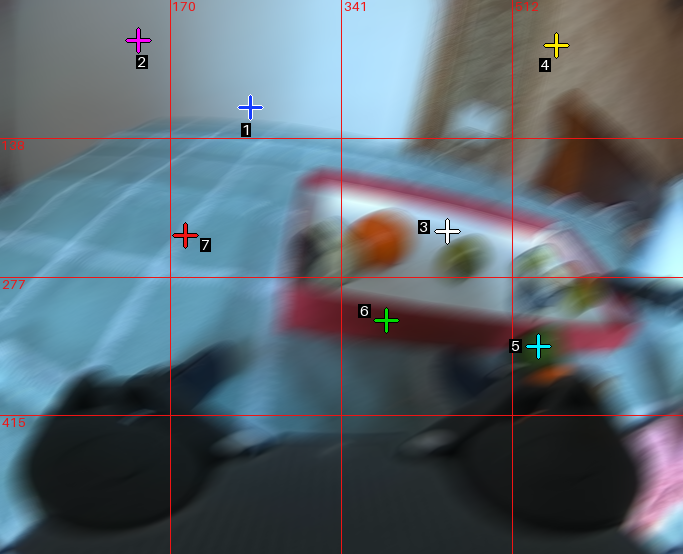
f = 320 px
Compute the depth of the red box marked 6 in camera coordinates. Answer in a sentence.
It's 172 mm away.
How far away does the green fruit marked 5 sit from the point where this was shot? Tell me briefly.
164 mm.
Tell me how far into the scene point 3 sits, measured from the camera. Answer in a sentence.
It's about 329 mm away.
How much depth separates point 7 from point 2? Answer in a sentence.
Point 2 is 281 mm farther back.
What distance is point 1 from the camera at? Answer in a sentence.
It's roughly 725 mm from the lens.
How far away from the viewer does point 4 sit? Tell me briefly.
Roughly 742 mm.
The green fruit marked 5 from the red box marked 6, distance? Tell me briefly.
Around 96 mm.
